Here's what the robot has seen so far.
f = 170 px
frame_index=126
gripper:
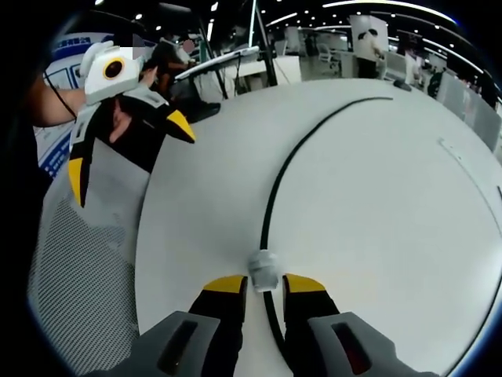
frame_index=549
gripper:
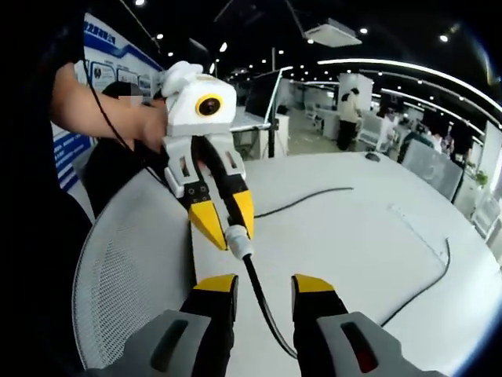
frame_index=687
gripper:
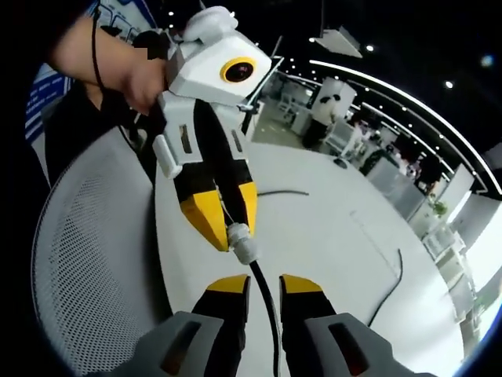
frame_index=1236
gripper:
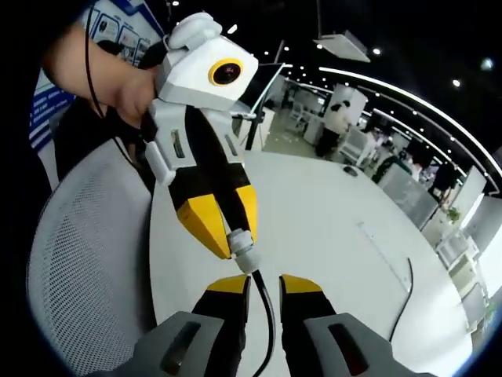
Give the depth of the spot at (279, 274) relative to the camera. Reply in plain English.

From where the picture was taken, the spot at (279, 274) is about 0.276 meters away.

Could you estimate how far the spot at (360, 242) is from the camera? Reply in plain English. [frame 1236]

Looking through the camera, the spot at (360, 242) is about 0.409 meters away.

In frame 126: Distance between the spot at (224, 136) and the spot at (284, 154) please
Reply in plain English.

As the crow flies, the spot at (224, 136) to the spot at (284, 154) is 0.132 meters.

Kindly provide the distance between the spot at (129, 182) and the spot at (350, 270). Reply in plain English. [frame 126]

The spot at (129, 182) and the spot at (350, 270) sit about 0.345 meters from each other.

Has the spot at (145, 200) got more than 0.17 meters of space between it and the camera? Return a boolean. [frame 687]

True

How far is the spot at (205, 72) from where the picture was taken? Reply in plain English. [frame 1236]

The range from the camera to the spot at (205, 72) is 0.093 meters.

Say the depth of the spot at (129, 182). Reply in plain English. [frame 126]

The depth of the spot at (129, 182) is 0.233 meters.

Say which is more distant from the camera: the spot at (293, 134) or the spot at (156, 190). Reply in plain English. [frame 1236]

Between the spot at (293, 134) and the spot at (156, 190), the one lying at greater depth is the spot at (293, 134).

